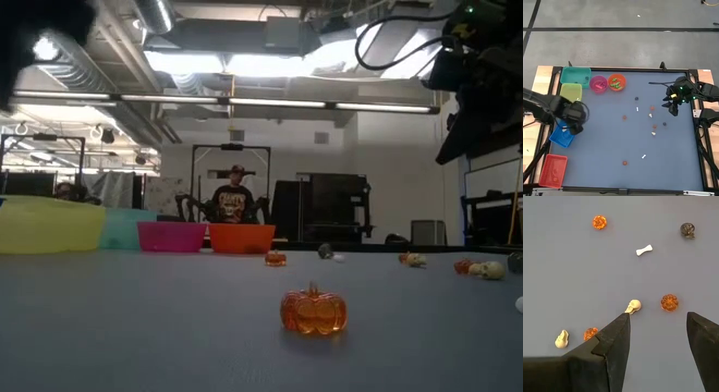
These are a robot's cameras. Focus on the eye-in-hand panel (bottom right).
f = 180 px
Q1. the white bone @ (644, 250) relative to the jaws, all three axes please
Give it in centimetres. Roughly is fine. Use signs: + is right and down and forward.
A1. [-1, -2, 18]

Q2. the dark trinket @ (687, 229) relative to the jaws, all three axes please
Give it in centimetres. Roughly is fine. Count right and down and forward as positive.
A2. [6, -5, 18]

Q3. Is the orange pumpkin @ (669, 302) left or right of the gripper, and by how much in centimetres? Roughly is fine. Positive means right.
A3. 3

Q4. The orange pumpkin @ (669, 302) — how far ahead of the fingertips along the approach axis in centimetres? Roughly is fine.
A4. 12

